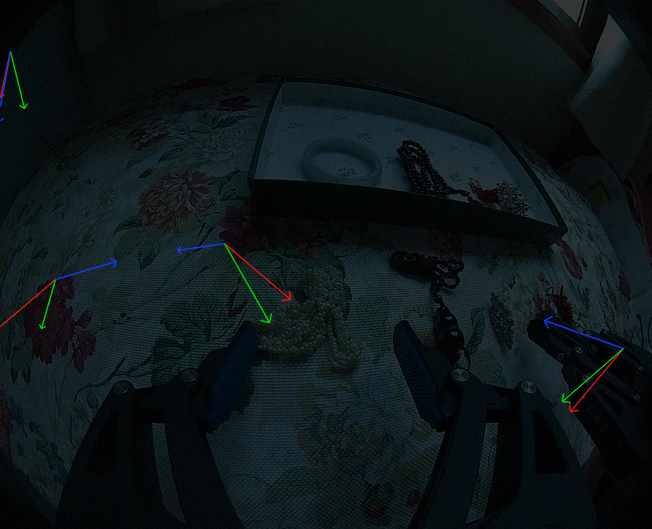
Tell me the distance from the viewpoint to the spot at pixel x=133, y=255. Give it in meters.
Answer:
0.141
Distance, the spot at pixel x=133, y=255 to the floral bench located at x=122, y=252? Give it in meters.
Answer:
0.012
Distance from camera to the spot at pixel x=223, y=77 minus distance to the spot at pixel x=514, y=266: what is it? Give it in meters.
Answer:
0.178
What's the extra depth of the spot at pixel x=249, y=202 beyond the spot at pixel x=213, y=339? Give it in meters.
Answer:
0.052
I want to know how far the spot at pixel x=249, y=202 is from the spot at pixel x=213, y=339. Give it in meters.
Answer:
0.102
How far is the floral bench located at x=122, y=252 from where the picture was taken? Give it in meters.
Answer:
0.141
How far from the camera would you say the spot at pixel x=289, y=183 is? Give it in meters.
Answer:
0.143
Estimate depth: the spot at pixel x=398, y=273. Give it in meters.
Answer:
0.164
